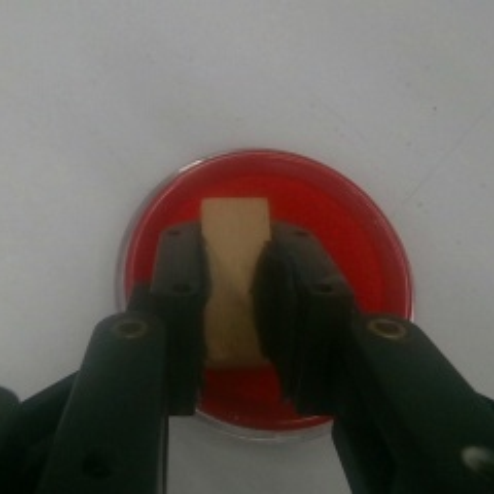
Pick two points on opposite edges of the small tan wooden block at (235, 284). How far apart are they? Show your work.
Actual size ~ 3.5 cm
Endpoints: (235, 198), (235, 367)
Apparent size = 367 - 198 = 169 px
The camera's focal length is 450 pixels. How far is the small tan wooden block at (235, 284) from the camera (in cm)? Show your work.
Depth = focal length * actual size / apparent size = 450 * 3.5 / 169 = 9.3 cm
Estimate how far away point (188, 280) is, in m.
0.078
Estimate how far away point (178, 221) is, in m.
0.124
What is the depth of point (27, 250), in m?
0.132
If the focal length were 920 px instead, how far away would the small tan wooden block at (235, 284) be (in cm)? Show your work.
Depth = focal length * actual size / apparent size = 920 * 3.5 / 169 = 19.1 cm
